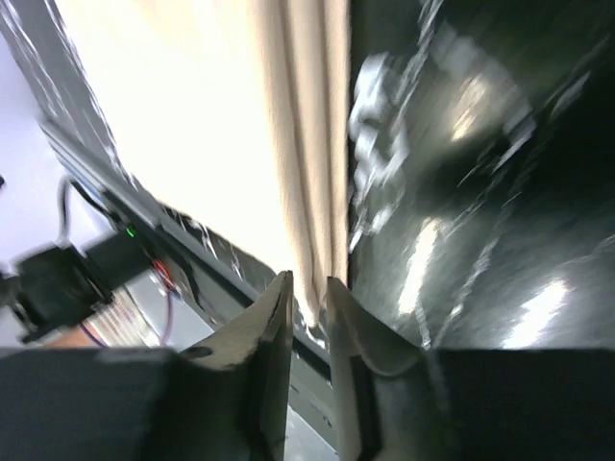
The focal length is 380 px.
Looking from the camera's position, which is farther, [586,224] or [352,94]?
[352,94]

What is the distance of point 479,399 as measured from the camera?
1.22 inches

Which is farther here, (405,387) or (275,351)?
(275,351)

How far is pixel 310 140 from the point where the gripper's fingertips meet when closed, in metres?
0.057

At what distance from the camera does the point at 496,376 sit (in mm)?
32

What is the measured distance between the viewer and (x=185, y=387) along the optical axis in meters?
0.034

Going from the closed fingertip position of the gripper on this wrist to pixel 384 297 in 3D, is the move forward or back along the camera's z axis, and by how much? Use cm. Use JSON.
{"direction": "forward", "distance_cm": 3.7}

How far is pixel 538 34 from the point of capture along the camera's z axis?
0.089 m

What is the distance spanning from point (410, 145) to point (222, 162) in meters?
0.136

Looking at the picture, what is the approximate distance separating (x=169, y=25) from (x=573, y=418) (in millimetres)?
225

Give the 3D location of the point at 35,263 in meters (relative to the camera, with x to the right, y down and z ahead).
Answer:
(-0.280, 0.029, 0.377)

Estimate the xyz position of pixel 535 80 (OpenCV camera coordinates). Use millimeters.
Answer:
(57, -39, 94)

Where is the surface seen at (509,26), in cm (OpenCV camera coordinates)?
(4.9, -5.1, 9.2)

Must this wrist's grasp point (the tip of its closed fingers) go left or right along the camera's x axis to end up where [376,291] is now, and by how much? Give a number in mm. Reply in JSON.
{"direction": "right", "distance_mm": 34}

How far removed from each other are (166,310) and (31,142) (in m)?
0.342

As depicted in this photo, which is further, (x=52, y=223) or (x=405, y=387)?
(x=52, y=223)

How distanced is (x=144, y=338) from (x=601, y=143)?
1117mm

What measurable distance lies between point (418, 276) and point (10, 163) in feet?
2.229

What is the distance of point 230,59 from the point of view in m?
0.173

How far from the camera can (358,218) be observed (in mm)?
169

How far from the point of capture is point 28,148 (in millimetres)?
590

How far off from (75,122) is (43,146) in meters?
0.238

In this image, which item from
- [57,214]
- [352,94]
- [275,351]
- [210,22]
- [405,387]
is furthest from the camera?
[57,214]

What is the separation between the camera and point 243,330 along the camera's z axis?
90 millimetres

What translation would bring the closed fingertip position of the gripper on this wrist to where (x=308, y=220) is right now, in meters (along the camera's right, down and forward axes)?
(0.001, -0.026, 0.030)

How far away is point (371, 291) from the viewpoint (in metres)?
0.192

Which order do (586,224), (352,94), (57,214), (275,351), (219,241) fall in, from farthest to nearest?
(57,214)
(219,241)
(352,94)
(586,224)
(275,351)
